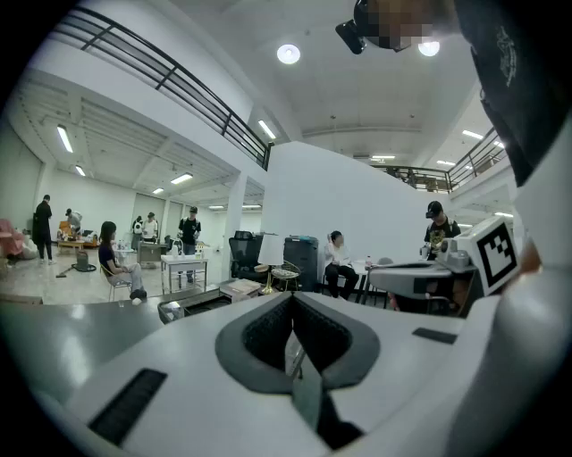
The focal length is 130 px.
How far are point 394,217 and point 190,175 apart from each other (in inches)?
181.20

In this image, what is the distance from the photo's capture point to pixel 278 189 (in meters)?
3.409

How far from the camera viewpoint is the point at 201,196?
528.9 cm

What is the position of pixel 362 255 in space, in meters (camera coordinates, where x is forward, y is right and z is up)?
(2.478, 1.489, -0.562)

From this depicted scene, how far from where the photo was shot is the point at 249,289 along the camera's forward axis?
0.772 m

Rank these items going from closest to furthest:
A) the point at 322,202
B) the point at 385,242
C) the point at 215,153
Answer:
the point at 215,153, the point at 385,242, the point at 322,202

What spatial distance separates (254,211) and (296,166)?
3738 millimetres

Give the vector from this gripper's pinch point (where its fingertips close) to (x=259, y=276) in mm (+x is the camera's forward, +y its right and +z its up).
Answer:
(1747, -418, -647)

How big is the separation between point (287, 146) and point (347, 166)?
1772 millimetres

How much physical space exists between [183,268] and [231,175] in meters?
2.694

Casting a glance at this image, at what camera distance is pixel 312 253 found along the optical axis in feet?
7.087

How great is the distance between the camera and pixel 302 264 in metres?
2.153

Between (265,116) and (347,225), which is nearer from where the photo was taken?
(347,225)

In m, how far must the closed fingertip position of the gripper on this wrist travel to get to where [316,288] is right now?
2.728

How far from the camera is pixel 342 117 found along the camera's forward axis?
4500 millimetres

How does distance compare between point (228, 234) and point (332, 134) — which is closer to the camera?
point (228, 234)

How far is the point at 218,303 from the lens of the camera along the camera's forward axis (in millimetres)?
546

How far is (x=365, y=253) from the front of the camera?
246.0 centimetres

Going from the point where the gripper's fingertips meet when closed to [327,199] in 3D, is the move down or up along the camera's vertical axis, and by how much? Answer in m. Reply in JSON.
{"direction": "up", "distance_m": 0.679}

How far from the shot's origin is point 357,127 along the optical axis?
4.818 meters

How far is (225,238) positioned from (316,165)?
104.99 inches

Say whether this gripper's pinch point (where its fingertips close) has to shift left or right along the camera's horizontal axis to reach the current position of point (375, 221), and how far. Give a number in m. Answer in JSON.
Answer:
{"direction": "right", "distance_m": 1.758}

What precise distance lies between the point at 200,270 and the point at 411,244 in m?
4.017

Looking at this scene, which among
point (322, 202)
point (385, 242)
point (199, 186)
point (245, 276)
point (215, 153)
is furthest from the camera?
point (199, 186)

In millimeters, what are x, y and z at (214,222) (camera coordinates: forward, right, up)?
(6653, -3884, 272)

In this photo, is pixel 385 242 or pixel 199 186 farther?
pixel 199 186

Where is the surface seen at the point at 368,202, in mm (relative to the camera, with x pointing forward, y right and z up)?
(2527, 1666, 532)
